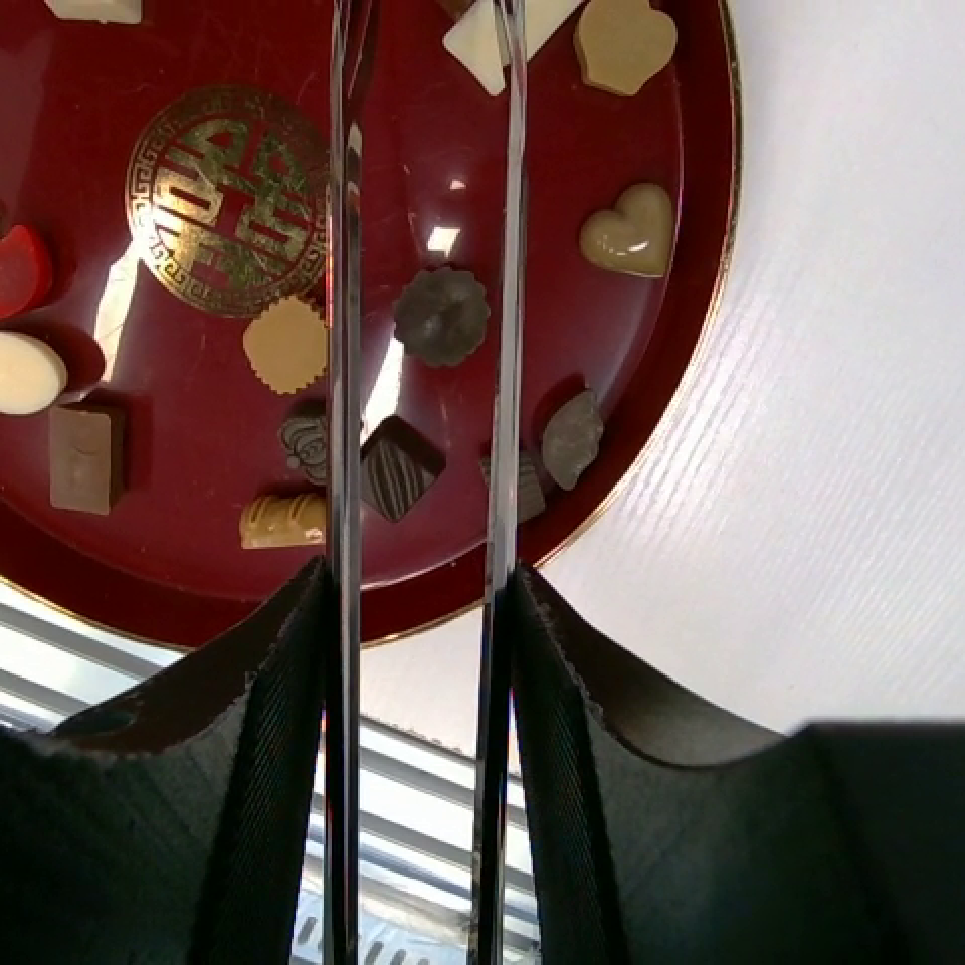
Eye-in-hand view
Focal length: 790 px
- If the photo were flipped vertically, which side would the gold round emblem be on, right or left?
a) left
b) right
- a
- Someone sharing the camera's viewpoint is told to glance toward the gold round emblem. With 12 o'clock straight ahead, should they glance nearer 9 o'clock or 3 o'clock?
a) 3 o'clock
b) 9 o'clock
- b
